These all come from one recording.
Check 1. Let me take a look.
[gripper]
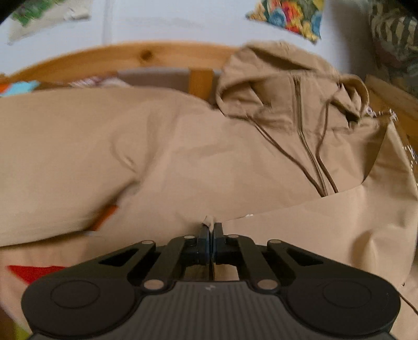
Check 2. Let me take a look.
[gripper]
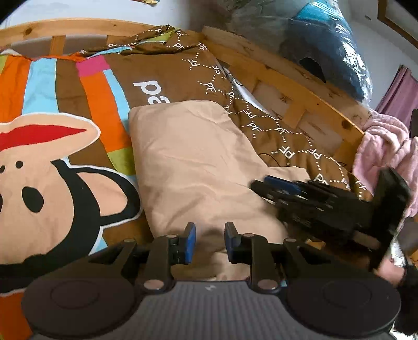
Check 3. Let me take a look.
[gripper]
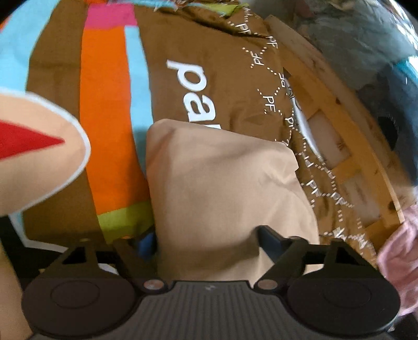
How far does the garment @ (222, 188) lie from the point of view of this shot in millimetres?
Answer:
around 136 mm
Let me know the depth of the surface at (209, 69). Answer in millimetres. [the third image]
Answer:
around 282 mm
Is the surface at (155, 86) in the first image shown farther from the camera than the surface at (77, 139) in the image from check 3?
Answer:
yep
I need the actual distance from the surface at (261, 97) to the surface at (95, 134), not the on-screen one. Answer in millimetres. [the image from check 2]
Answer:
around 506 mm
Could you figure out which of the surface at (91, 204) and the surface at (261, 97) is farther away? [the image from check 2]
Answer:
the surface at (261, 97)
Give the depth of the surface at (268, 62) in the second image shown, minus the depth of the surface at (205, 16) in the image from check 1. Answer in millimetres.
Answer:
204 mm
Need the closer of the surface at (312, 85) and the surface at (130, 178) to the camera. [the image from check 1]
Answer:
the surface at (130, 178)
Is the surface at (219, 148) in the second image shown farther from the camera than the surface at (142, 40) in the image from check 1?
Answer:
nope
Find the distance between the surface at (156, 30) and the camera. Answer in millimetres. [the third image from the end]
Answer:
around 321 mm
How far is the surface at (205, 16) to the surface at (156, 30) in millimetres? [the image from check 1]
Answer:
around 116 mm
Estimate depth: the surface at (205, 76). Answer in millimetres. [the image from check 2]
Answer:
around 485 mm
